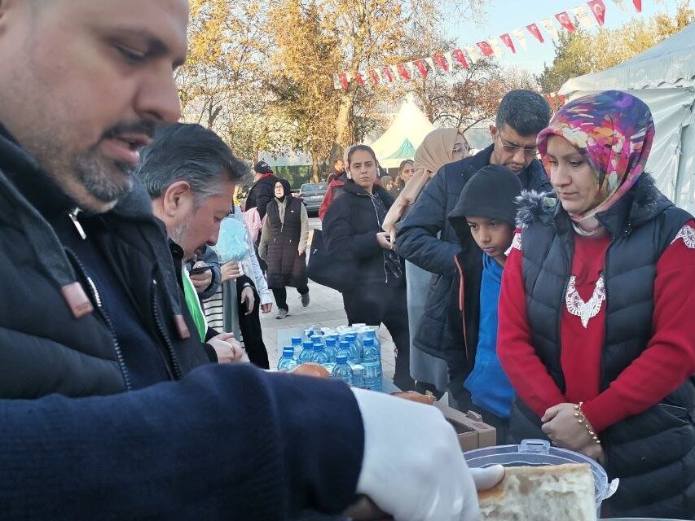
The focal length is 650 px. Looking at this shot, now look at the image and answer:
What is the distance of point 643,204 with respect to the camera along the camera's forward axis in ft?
6.86

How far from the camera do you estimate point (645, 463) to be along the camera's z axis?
6.56ft

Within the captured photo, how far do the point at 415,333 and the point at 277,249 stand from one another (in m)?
4.64

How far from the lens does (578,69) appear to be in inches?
1766

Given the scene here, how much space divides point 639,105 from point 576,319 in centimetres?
82

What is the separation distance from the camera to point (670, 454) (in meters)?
2.00

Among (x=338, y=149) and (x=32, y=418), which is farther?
(x=338, y=149)

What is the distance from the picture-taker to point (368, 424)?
59 centimetres

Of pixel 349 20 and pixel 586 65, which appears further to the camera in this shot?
pixel 586 65

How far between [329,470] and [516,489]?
0.42 meters

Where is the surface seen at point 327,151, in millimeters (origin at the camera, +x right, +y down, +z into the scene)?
(-783, -4239, 25347)

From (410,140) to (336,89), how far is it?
736 centimetres

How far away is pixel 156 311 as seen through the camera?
3.29 feet

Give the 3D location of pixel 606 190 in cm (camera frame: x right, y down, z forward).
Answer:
(89, -24, 218)

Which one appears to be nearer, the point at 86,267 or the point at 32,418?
the point at 32,418

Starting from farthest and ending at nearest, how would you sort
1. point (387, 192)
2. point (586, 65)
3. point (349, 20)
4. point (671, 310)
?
1. point (586, 65)
2. point (349, 20)
3. point (387, 192)
4. point (671, 310)

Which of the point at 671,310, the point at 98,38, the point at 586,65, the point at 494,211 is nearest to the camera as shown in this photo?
the point at 98,38

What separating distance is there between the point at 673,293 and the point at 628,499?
0.66 metres

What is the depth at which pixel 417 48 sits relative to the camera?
25.9 meters

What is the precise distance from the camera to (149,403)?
1.84 ft

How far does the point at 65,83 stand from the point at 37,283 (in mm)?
240

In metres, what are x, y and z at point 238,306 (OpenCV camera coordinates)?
(-0.77, 0.32, 4.62)

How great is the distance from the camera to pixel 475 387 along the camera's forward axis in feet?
9.14
